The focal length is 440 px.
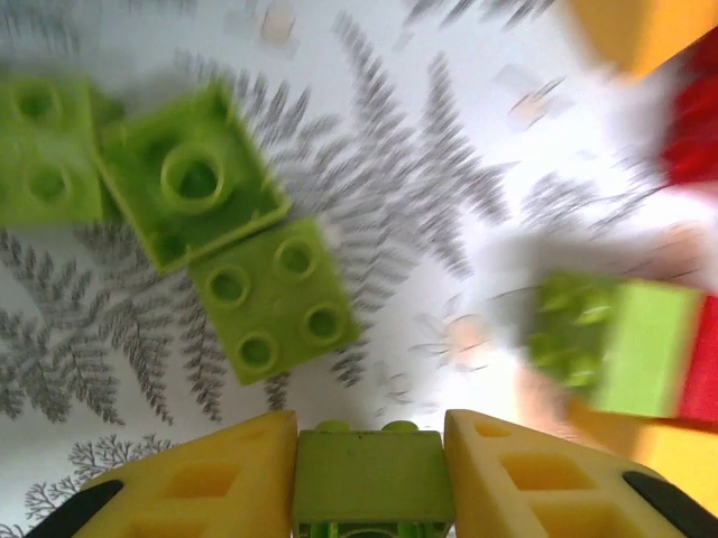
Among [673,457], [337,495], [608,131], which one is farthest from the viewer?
[608,131]

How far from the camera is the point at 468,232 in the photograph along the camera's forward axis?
0.414 ft

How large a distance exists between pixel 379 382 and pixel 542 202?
71 mm

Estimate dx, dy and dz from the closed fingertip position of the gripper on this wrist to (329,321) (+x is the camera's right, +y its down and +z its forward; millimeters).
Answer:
(-10, -22, 7)

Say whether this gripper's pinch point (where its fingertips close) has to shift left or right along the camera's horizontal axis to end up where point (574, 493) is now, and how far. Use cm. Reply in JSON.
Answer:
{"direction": "right", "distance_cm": 2.7}

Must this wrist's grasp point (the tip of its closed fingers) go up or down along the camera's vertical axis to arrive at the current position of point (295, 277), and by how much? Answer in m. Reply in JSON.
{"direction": "up", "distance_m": 0.033}

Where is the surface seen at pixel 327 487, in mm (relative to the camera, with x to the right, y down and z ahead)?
(-7, 41, 82)

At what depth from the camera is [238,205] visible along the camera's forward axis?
0.10m

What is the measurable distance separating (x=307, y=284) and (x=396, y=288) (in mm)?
34

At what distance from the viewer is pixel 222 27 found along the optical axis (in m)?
0.11

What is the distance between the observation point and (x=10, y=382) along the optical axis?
11.4cm

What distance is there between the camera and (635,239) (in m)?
0.13

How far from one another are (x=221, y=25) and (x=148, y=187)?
0.05 m

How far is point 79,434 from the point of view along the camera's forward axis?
0.12 meters

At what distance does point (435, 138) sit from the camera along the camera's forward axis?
0.12m

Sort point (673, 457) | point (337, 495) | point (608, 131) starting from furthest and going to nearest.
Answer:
1. point (608, 131)
2. point (673, 457)
3. point (337, 495)

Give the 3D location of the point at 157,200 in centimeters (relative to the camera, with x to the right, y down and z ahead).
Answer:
(-4.5, -1.5, 9.6)

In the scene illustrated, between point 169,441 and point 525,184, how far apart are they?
0.12 m

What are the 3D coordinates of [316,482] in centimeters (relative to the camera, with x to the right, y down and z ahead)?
(-0.9, 4.1, 8.3)

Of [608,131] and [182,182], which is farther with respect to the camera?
[608,131]

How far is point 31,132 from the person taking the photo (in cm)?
8.9

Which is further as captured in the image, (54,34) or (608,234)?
(608,234)

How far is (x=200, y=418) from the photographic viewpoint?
12.1 centimetres

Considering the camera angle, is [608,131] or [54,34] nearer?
[54,34]

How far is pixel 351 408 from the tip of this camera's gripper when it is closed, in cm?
3.4

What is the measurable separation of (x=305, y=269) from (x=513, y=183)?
0.07 meters

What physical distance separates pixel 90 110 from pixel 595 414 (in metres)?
0.15
